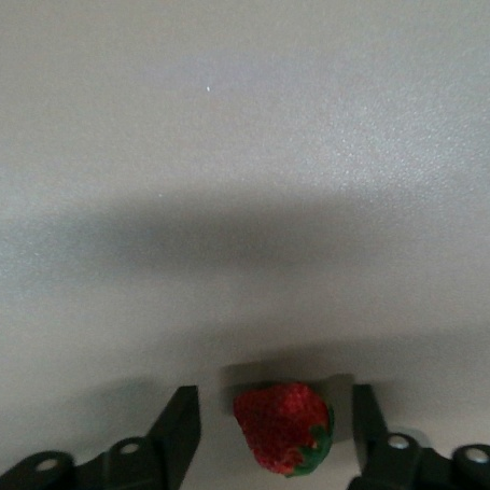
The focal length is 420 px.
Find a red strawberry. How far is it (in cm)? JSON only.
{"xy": [285, 420], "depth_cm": 14.6}
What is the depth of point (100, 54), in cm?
14.2
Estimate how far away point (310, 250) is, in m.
0.152
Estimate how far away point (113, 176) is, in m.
0.148
